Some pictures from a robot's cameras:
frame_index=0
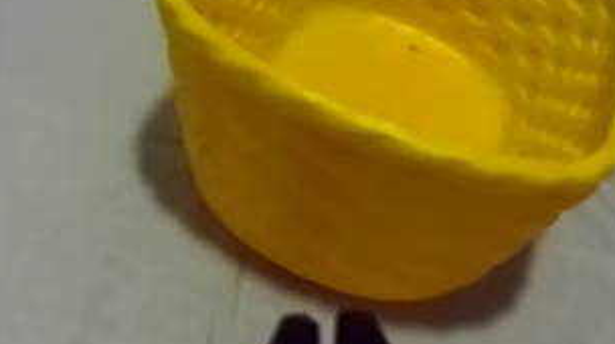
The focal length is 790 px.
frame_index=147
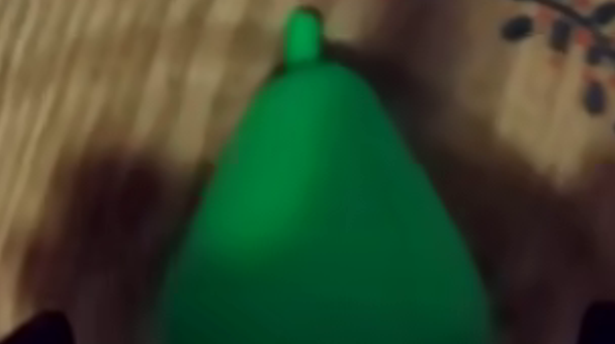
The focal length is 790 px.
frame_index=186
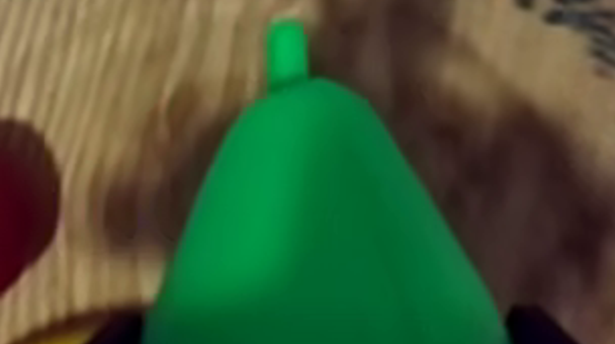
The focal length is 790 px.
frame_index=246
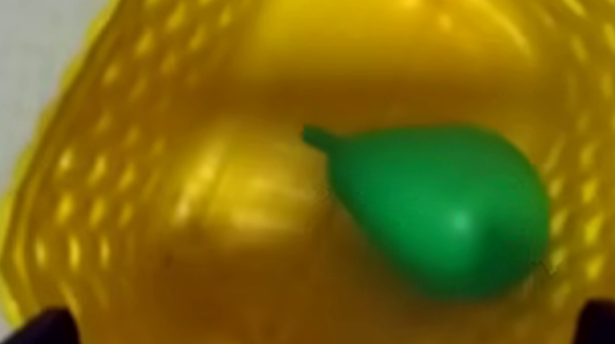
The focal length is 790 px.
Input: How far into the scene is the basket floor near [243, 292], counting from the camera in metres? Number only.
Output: 0.308
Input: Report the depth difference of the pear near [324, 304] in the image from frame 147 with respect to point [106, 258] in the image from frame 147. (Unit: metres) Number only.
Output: -0.048
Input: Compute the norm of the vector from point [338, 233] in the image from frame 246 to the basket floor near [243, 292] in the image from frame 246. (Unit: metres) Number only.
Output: 0.044
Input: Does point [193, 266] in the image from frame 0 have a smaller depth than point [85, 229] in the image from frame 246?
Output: No.
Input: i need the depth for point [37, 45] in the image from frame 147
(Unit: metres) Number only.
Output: 0.168
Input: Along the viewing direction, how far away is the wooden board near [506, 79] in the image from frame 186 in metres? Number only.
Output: 0.216
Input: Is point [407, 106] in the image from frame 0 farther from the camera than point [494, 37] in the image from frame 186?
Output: Yes.
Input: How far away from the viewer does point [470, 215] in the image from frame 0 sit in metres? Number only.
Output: 0.254
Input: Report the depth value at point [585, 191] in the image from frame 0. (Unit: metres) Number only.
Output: 0.250
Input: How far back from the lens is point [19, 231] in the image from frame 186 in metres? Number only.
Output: 0.202
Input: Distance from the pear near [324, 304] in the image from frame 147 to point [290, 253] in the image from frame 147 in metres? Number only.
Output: 0.010
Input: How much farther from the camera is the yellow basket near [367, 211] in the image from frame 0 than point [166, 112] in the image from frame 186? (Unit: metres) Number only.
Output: 0.036
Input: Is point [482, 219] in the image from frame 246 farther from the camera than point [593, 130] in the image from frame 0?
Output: No.
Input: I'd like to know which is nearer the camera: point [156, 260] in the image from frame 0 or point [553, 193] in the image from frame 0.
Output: point [553, 193] in the image from frame 0
